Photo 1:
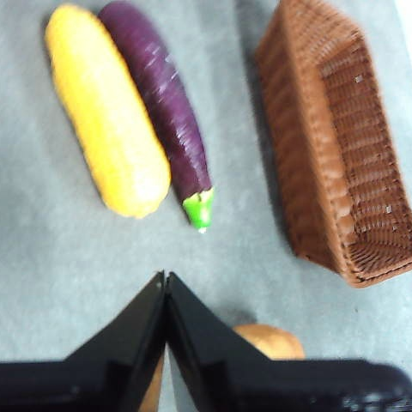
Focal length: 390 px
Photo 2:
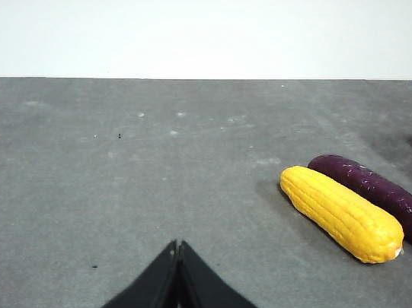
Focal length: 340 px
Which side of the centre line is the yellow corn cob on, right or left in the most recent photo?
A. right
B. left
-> A
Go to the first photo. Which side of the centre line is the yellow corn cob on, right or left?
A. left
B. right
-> A
